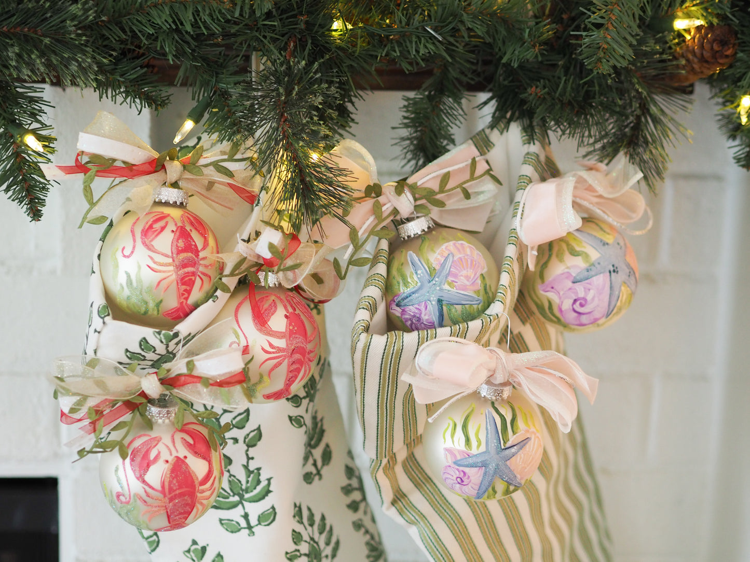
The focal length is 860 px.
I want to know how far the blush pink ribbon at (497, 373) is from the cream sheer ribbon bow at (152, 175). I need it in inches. 10.3 inches
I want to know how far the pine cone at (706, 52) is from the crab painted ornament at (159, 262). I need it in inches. 16.9 inches
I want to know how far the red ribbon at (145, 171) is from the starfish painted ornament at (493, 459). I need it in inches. 11.6 inches
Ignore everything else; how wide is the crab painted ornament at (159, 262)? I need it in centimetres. 8.7 centimetres
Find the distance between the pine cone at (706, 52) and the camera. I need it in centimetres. 64.7 centimetres
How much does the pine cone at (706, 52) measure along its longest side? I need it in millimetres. 62 millimetres
